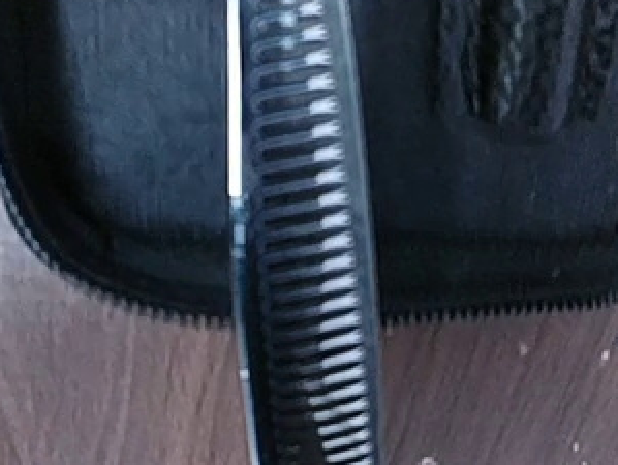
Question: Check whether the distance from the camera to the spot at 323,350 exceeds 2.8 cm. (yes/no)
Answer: Yes

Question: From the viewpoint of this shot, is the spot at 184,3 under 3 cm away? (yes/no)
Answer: No

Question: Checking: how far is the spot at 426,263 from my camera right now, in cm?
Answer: ~9.9 cm

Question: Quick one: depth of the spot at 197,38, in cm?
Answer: ~8.4 cm

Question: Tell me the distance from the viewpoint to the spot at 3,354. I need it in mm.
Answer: ~109 mm

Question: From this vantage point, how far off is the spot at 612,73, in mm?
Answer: ~90 mm

